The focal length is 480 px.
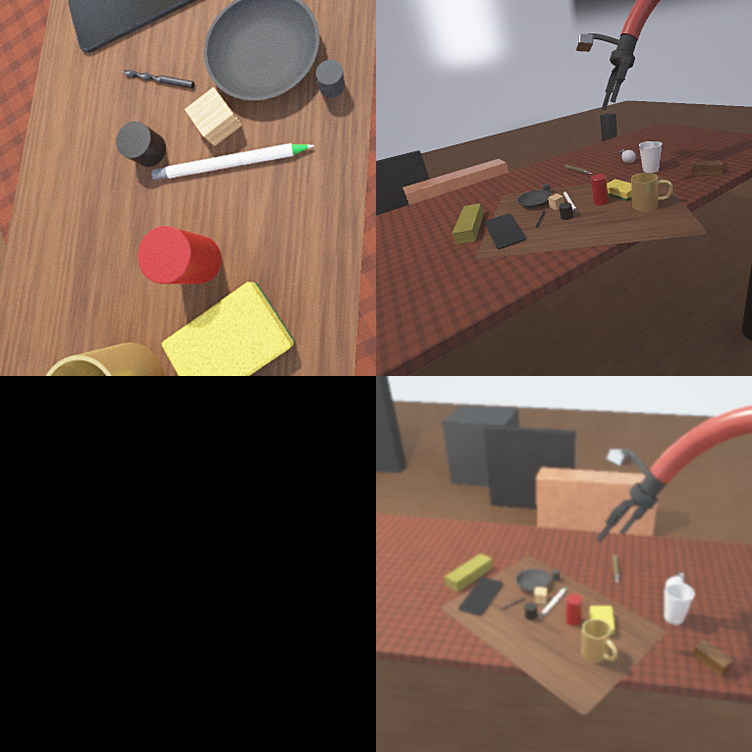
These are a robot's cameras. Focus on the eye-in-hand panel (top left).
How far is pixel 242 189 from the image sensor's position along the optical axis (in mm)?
411

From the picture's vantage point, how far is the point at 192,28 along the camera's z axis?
45.9 centimetres

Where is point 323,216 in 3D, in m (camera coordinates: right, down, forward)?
(0.110, 0.023, 0.382)

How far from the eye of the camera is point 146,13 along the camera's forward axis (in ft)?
1.547

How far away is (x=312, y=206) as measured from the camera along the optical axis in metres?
0.387

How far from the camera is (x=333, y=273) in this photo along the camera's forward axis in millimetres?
371

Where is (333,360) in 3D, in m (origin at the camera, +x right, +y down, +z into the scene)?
(0.112, 0.133, 0.359)

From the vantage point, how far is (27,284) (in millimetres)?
471

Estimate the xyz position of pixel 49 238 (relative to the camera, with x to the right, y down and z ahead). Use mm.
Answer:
(-134, 49, 472)

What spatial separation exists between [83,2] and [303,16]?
0.234 meters

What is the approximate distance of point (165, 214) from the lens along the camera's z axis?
1.420 ft

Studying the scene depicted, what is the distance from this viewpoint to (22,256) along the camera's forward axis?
0.480 m

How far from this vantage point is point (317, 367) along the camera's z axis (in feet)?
1.189
